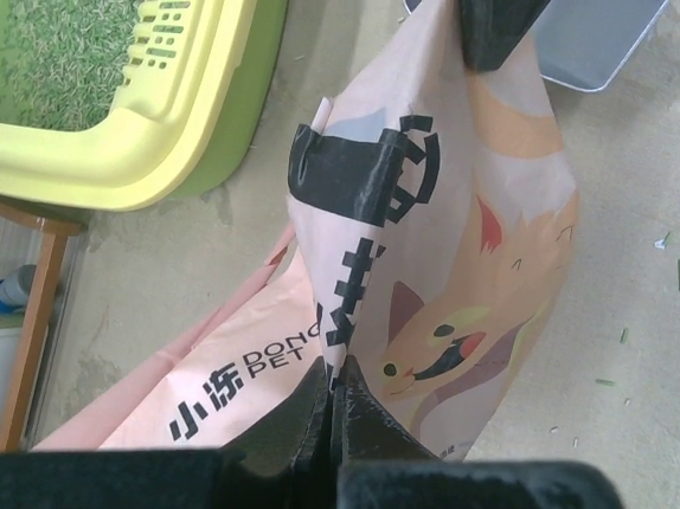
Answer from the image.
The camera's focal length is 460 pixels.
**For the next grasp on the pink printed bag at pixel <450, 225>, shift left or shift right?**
right

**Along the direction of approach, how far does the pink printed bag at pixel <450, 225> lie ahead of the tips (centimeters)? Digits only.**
2.2

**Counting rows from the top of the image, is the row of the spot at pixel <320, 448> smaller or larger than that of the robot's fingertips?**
larger

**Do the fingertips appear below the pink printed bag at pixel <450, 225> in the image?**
yes

